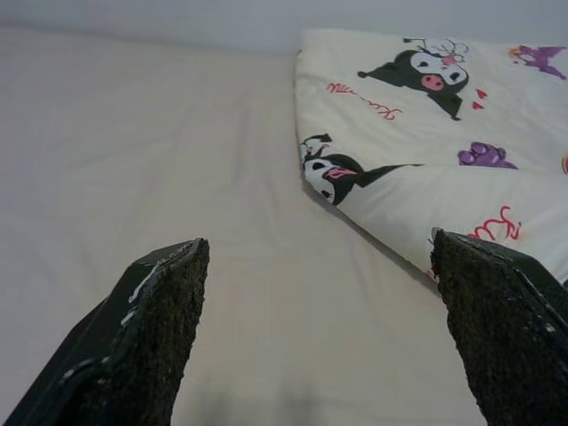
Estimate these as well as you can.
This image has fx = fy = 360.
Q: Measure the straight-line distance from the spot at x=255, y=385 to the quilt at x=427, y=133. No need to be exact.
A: 46 centimeters
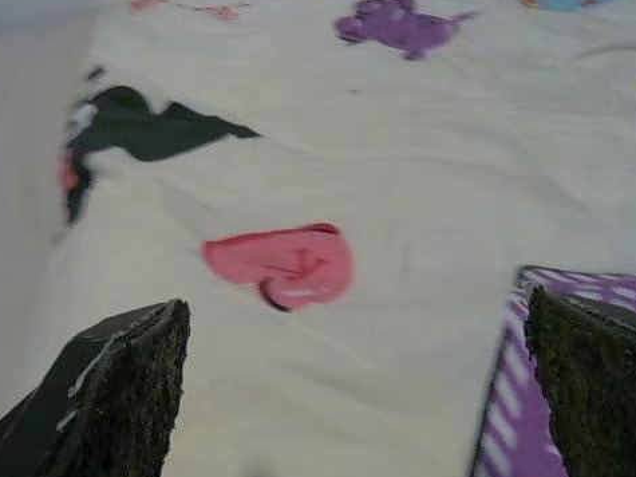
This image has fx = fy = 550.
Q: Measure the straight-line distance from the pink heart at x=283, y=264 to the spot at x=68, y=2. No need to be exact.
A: 77 centimeters
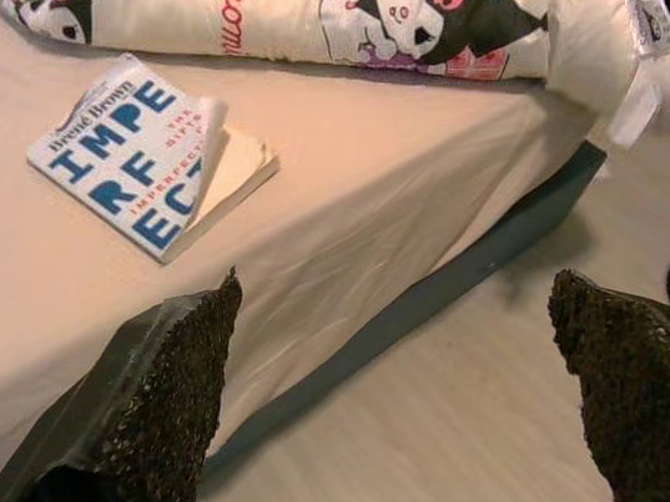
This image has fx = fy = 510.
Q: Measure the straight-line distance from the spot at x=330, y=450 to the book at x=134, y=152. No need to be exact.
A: 51 centimeters
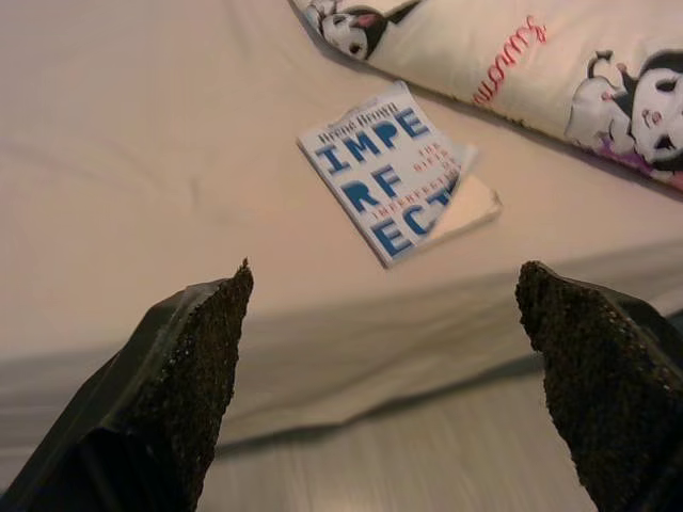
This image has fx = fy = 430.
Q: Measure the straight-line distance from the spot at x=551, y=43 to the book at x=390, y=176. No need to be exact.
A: 26 centimeters
